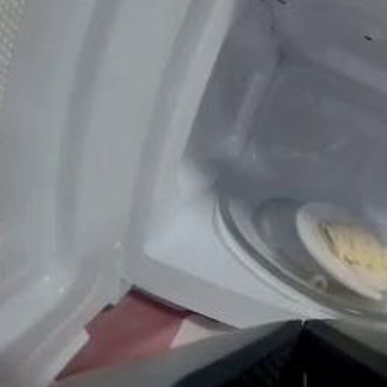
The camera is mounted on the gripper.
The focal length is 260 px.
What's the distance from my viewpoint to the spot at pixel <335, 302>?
about 14.5cm
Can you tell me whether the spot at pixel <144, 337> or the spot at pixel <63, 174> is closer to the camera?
the spot at pixel <63, 174>
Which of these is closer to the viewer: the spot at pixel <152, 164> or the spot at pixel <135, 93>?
the spot at pixel <135, 93>
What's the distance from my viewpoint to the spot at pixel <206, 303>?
about 15.7cm
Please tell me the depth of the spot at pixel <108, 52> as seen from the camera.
about 8.5cm
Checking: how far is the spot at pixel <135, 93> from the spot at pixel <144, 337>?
about 13.7cm
